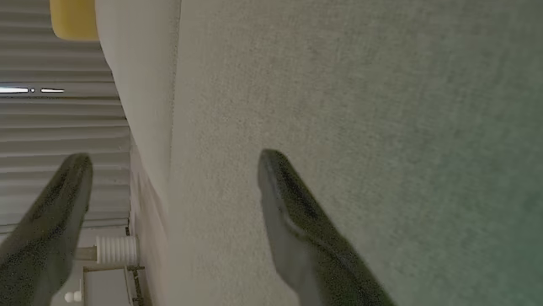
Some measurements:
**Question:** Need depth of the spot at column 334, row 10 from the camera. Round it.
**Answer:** 16cm

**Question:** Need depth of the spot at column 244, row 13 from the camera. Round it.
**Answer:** 22cm

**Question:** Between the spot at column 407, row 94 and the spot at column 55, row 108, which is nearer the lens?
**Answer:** the spot at column 407, row 94

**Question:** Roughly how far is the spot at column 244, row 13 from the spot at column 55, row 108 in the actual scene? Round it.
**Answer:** 369cm

